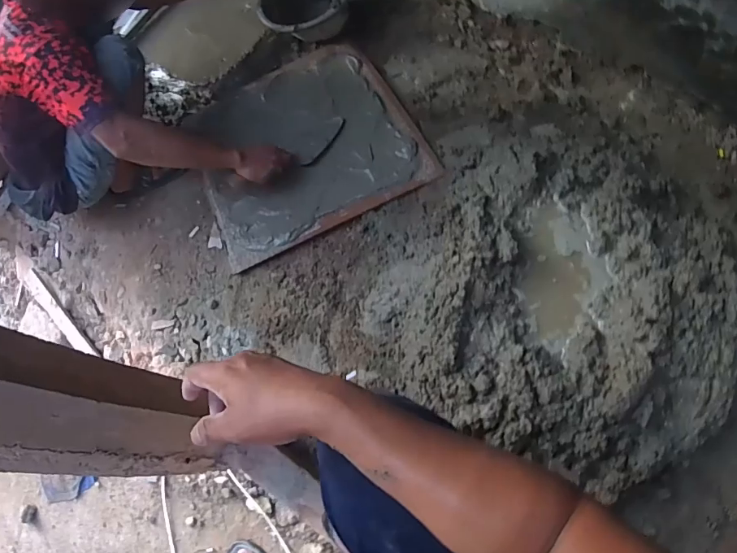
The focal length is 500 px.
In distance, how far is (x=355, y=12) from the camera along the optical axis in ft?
4.204

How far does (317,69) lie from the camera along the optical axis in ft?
3.941

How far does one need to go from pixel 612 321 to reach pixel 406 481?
0.581m

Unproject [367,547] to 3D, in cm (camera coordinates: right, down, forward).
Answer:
(0.7, 23.7, 39.6)

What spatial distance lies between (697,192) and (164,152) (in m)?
1.118

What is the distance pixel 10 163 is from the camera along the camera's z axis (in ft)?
3.020

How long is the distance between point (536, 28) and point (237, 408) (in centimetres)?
118.4

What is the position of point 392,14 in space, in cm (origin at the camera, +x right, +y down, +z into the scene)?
(9.2, -71.2, 123.8)

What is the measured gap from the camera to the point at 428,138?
3.554 ft

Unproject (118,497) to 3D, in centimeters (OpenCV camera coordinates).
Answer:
(-62.1, 56.6, 106.9)

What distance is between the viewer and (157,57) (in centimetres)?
134.4

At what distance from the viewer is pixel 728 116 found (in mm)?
926

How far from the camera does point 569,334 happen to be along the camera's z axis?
2.649 ft

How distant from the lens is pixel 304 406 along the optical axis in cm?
35.5

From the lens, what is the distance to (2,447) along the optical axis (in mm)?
387
